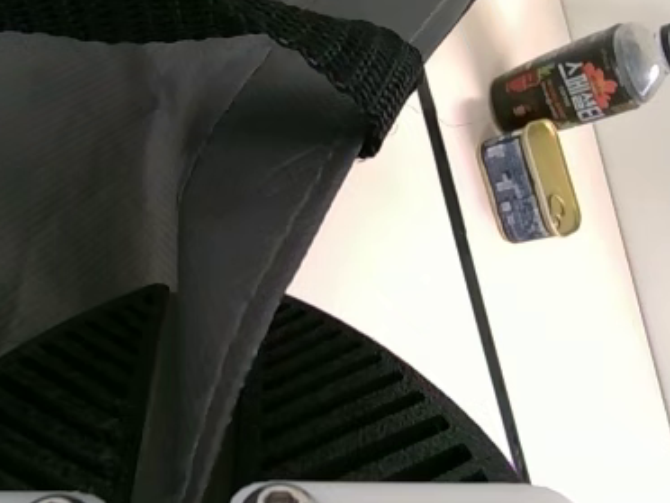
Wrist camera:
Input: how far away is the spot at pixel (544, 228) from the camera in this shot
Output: 57.5 centimetres
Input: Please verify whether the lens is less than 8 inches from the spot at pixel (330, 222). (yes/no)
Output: No
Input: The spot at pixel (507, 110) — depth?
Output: 61.9 centimetres
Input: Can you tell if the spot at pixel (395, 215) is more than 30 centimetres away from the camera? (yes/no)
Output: Yes
